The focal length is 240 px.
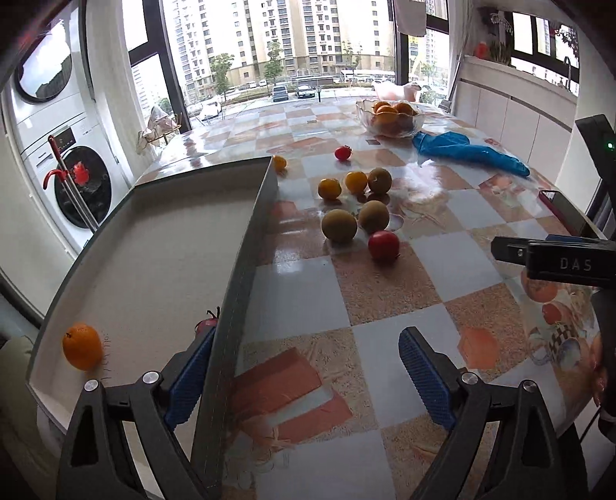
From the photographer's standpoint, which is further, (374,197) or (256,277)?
(374,197)

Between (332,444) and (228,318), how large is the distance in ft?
0.278

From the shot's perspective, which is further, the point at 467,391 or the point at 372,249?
the point at 372,249

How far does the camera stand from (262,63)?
7.907ft

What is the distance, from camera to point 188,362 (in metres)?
0.078

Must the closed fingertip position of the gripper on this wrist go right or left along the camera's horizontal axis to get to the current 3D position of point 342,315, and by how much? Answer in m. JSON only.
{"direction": "right", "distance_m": 0.020}

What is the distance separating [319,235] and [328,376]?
11.4cm

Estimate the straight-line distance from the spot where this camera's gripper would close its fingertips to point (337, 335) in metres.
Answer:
0.018

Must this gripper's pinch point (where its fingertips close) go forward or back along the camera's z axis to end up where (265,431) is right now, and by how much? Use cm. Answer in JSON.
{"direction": "back", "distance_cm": 3.2}

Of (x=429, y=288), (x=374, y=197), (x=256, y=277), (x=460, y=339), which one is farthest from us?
(x=374, y=197)

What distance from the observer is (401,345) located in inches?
4.27

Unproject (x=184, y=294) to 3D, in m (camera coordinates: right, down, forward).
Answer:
(-0.097, 0.024, 0.164)

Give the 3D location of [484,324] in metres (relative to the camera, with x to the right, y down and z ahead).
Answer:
(0.117, 0.041, 0.124)

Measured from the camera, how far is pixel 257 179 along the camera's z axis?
24.9 cm

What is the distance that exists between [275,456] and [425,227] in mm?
203

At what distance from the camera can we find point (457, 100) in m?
1.325

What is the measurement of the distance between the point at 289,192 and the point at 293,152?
11.5cm

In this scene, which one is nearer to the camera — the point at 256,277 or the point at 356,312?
the point at 356,312

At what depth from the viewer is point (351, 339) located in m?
0.132

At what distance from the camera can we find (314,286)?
161mm

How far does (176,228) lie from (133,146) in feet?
5.315

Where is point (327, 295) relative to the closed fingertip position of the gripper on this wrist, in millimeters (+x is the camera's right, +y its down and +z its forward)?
(11, -13, 25)

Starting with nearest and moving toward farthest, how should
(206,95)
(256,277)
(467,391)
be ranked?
(467,391) < (256,277) < (206,95)

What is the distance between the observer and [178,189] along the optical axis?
0.859 feet

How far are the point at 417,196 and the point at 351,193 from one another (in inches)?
2.76

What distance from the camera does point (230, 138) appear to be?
41.9cm

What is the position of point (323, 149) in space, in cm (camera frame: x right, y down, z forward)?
(1.9, -16.6, 31.9)
